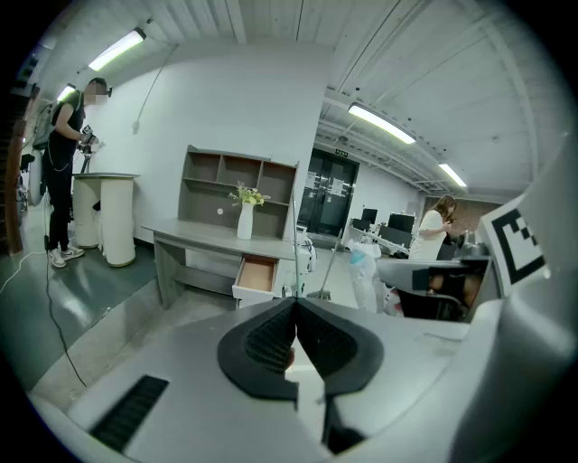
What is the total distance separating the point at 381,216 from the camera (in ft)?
12.868

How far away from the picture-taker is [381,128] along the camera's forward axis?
6.707 feet

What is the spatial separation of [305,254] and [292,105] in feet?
4.718

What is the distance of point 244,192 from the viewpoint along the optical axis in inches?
31.20

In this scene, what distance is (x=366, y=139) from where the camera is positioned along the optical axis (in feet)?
8.120

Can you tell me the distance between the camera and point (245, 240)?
85.1 cm

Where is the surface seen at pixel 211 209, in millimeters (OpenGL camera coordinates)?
(-664, 176, -1045)

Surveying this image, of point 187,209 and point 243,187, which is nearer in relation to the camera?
point 243,187

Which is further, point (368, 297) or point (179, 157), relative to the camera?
point (179, 157)

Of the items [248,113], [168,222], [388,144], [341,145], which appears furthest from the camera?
[341,145]

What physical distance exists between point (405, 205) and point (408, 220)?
116.06 inches

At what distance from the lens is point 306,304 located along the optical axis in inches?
3.76

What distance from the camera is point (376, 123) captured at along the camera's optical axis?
1.472 metres

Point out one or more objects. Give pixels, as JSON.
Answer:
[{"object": "person", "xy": [62, 173]}]

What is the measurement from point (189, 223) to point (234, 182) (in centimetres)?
48.2

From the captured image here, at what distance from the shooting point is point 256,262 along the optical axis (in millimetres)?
802

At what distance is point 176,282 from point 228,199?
2.805 feet

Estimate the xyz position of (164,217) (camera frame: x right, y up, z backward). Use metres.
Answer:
(-1.185, 0.120, -1.011)
